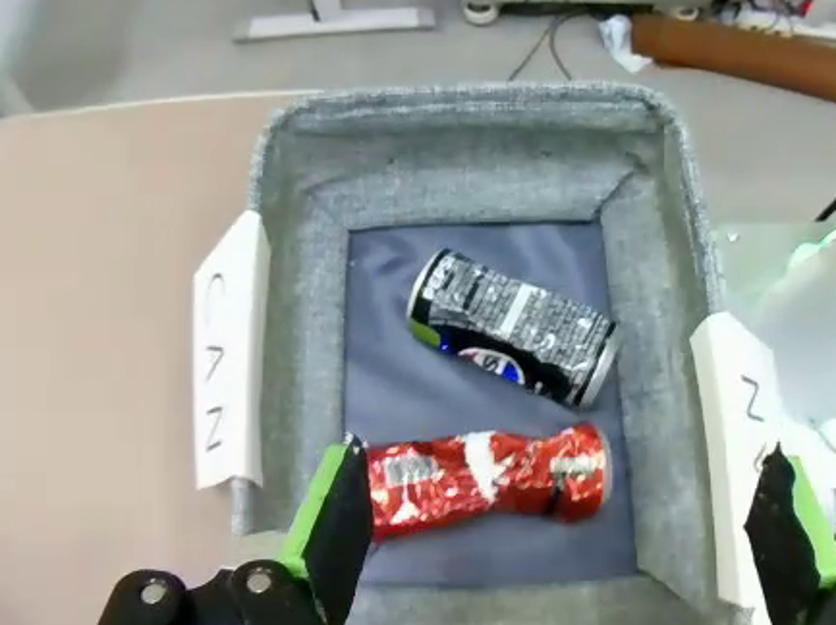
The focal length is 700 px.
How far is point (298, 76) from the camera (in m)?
1.57
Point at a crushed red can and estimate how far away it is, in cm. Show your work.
Location: (439, 481)
Edges: (486, 433), (493, 510)
Size in pixels = √((493 − 486)² + (510 − 433)²) = 77 px
Real size ≈ 3.8 cm
Depth = focal length × real size ÷ size in pixels = 700 × 3.8 ÷ 77 = 34.5 cm
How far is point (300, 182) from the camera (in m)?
0.38
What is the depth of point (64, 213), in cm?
43.8
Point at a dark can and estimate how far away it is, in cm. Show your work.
Location: (533, 336)
Edges: (493, 372), (528, 284)
Size in pixels = √((528 − 493)² + (372 − 284)²) = 95 px
Real size ≈ 5.1 cm
Depth = focal length × real size ÷ size in pixels = 700 × 5.1 ÷ 95 = 37.6 cm
